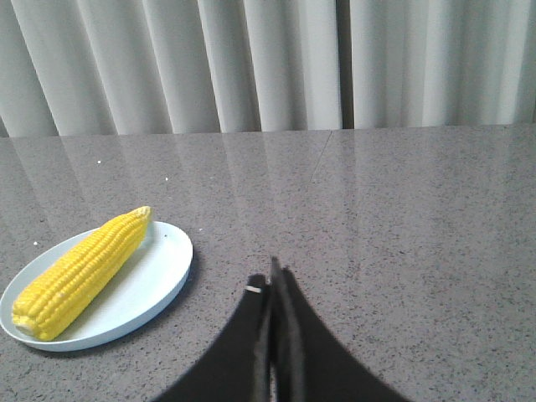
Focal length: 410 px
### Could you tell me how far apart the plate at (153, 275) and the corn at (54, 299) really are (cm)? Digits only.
9.5

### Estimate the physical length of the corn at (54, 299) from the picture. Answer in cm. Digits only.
18.1

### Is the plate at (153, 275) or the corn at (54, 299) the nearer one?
corn

